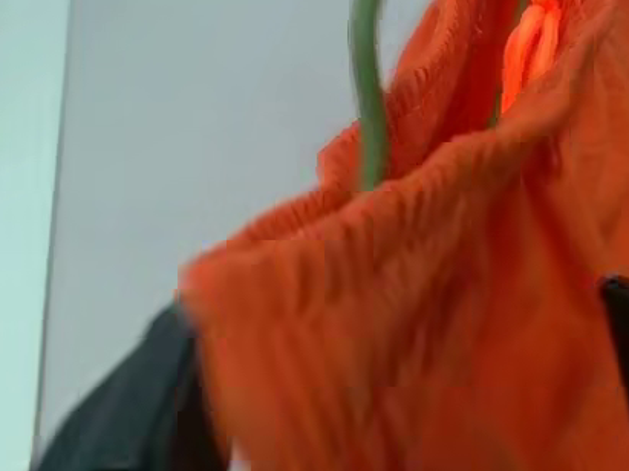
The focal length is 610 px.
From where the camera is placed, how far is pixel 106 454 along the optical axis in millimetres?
63

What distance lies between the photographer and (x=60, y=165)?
429mm

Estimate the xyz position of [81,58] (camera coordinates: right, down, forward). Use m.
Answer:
(-0.178, -0.136, 0.487)

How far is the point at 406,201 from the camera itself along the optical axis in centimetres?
7.6

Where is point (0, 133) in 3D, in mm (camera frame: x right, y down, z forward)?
(-236, -76, 478)

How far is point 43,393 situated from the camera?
0.331 m

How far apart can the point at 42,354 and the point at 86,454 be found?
1.031 ft

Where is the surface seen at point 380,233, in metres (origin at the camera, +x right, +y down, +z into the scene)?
(0.008, 0.000, 0.073)

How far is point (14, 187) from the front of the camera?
0.437m

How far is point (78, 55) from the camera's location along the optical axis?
49.1cm

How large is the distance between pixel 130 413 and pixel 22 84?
1.646 ft

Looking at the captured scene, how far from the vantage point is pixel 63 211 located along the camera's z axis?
0.402 metres

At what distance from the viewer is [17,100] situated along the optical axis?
1.615 ft

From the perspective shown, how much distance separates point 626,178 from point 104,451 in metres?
0.222

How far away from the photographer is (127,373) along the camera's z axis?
7.2 cm
